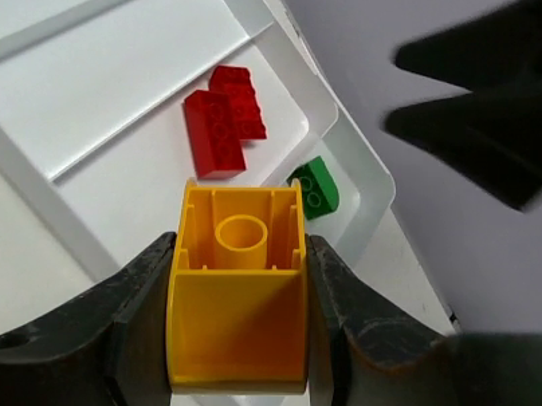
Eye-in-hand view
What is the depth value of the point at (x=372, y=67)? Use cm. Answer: 57 cm
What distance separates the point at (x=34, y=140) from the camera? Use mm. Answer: 317 mm
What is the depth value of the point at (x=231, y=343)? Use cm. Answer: 12 cm
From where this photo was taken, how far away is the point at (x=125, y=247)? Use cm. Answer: 34 cm
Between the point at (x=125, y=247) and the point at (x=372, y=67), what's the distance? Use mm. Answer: 354 mm
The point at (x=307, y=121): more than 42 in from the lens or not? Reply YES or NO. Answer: NO
